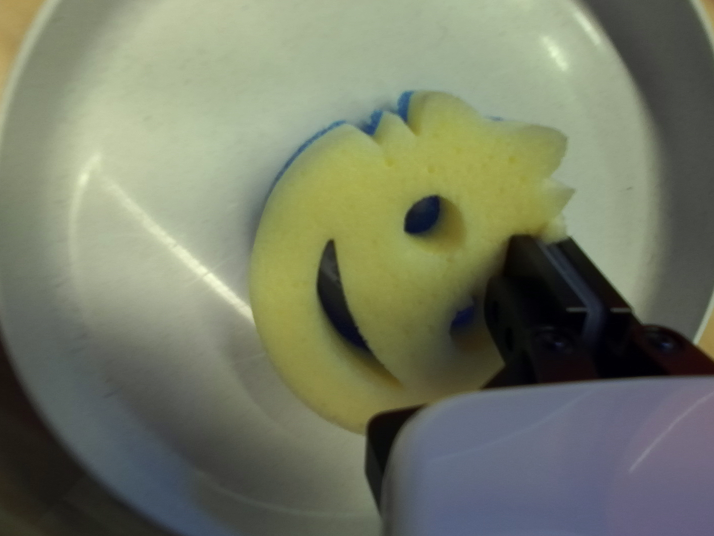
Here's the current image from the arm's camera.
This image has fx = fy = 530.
When the spot at (663, 432) and the spot at (233, 94) are compared by distance to the camera, the closer is the spot at (663, 432).
In this image, the depth of the sponge @ (347, 188) is roughly 15.3 cm.
The distance of the spot at (373, 370) from the sponge @ (347, 188) is about 6.0 cm.
